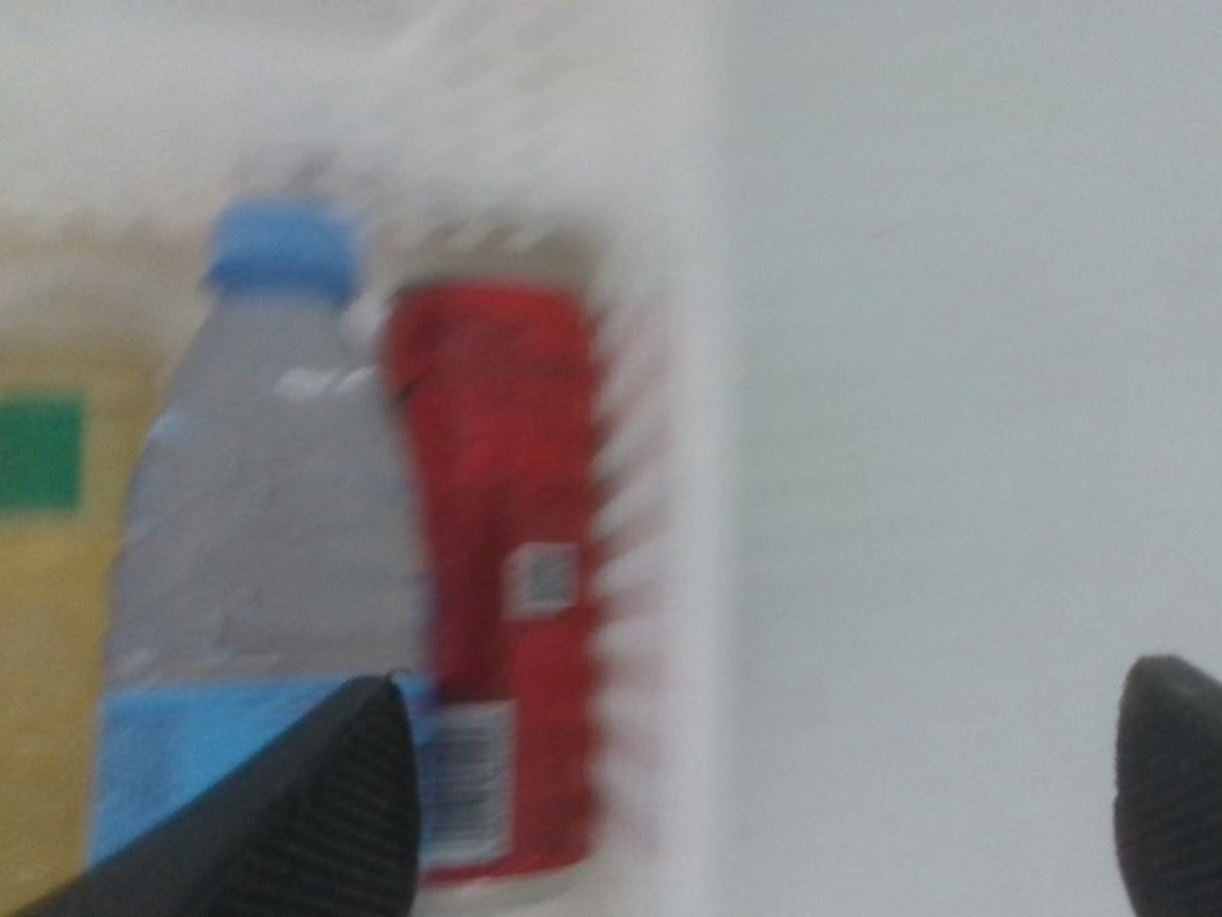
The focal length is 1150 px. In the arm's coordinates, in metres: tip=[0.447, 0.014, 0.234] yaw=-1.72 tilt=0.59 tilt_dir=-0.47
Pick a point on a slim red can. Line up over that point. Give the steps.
Slim red can: at (500, 587)
Where the gripper would land: (612, 704)
Gap right in the image ≈ -0.027 m
Gap up in the image ≈ 0.028 m
Image right, in the arm's axes = (cos(yaw), sin(yaw)) = (cos(-1.72), sin(-1.72)) = (-0.149, -0.989)
Image up, in the arm's axes = (-sin(yaw), cos(yaw)) = (0.989, -0.149)
Move = gap right × image right + gap up × image up = -0.027 × (-0.149, -0.989) + 0.028 × (0.989, -0.149) = (0.032, 0.023) m
New position = tip + move = (0.447, 0.014) + (0.032, 0.023) = (0.479, 0.037) m
Length of the move = √(0.032² + 0.023²) = 0.039 m
Lined up before moving (within 0.02 m)? 0.039 ≥ 0.02, so no
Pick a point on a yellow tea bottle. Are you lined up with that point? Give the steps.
Yellow tea bottle: at (1, 612)
Where the gripper would land: (612, 704)
Gap right in the image ≈ -0.141 m
Gap up in the image ≈ 0.028 m
Image right, in the arm's axes = (cos(yaw), sin(yaw)) = (cos(-1.72), sin(-1.72)) = (-0.149, -0.989)
Image up, in the arm's axes = (-sin(yaw), cos(yaw)) = (0.989, -0.149)
Move = gap right × image right + gap up × image up = -0.141 × (-0.149, -0.989) + 0.028 × (0.989, -0.149) = (0.049, 0.135) m
New position = tip + move = (0.447, 0.014) + (0.049, 0.135) = (0.496, 0.149) m
Length of the move = √(0.049² + 0.135²) = 0.144 m
Lined up (within 0.02 m)? 0.144 ≥ 0.02, so no
